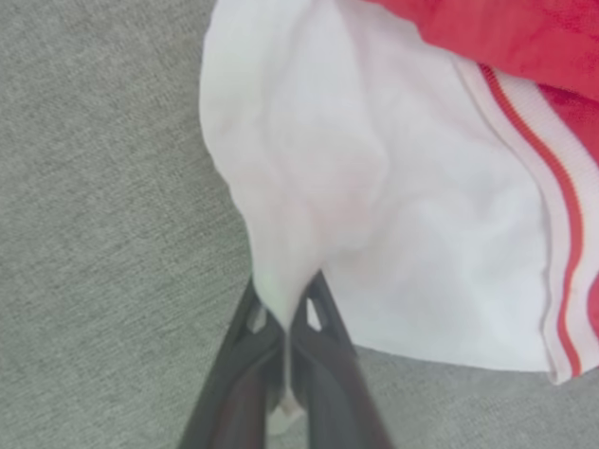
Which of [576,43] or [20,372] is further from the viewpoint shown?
[20,372]

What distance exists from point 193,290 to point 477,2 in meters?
0.111

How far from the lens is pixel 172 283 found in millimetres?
139

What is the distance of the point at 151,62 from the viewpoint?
0.131 meters

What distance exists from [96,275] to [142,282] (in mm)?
14

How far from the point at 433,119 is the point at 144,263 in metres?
0.094

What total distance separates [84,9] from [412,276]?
12.1 centimetres

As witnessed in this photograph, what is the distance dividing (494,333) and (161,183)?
0.369ft

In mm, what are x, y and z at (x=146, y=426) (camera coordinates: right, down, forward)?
(-49, 65, 147)

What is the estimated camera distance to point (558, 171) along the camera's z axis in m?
0.129

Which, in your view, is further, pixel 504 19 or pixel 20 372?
pixel 20 372

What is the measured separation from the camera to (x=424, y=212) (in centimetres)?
13.4

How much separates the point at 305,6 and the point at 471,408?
0.441ft

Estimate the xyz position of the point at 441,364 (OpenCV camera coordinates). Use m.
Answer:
(0.046, 0.045, 0.148)

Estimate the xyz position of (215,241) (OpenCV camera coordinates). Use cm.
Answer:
(-2.5, 0.5, 13.8)

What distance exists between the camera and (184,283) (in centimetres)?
13.9

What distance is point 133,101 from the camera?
13.2 cm

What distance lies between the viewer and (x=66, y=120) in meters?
0.133

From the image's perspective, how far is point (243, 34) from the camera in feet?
0.404

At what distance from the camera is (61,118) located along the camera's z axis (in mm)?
133
